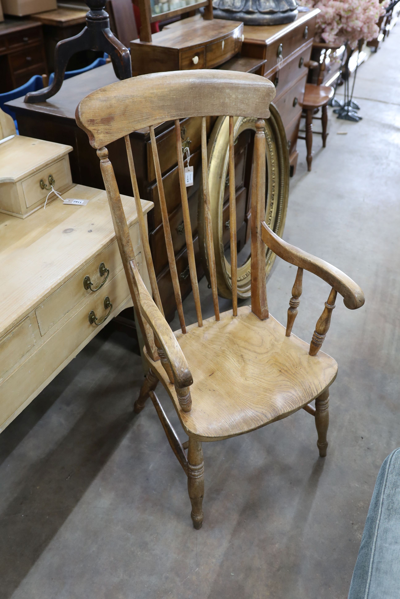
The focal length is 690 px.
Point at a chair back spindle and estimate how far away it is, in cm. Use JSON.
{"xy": [168, 230], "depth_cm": 197.7}
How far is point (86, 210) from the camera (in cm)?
211.5
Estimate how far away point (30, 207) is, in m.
2.096
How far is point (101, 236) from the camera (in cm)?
199.9
